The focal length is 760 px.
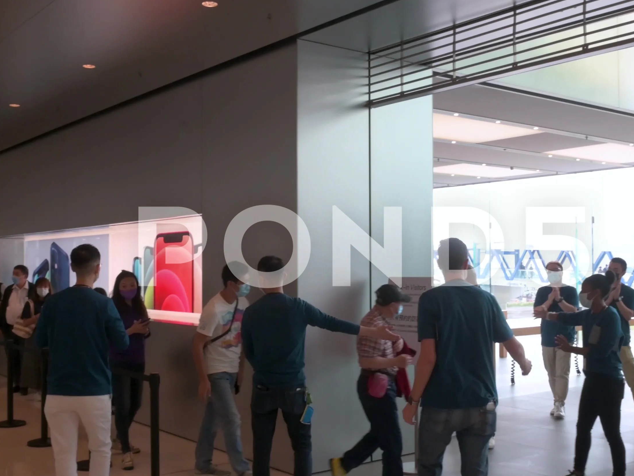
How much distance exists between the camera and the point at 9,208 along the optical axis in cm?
1167

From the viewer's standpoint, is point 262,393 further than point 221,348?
No

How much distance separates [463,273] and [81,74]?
478 cm

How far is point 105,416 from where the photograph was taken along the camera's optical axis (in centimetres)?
438

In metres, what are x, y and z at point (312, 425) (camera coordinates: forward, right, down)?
(5.66, -0.03, 1.39)

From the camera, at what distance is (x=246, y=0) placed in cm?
514

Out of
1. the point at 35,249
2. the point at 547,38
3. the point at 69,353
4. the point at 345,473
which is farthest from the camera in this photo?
the point at 35,249

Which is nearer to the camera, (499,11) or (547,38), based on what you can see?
(499,11)

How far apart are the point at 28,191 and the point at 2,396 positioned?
2.95 m

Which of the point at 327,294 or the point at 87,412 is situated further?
the point at 327,294

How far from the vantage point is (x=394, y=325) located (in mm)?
5310

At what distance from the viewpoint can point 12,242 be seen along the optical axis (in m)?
12.0

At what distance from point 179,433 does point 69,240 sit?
3.88 m

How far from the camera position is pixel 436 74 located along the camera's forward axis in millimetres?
5603

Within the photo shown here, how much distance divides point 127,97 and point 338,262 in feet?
11.2

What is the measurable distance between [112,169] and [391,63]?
3630 millimetres

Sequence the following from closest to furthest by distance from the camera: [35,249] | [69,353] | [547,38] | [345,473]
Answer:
[69,353], [345,473], [547,38], [35,249]

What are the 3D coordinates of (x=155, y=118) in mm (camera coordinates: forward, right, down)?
(7629, -1583, -1181)

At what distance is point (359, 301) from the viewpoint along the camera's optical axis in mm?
5997

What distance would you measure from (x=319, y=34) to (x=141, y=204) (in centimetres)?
292

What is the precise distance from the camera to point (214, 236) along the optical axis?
6646 millimetres

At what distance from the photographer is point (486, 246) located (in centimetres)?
1507

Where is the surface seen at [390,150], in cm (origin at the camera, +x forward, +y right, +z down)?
(625, 61, -72)
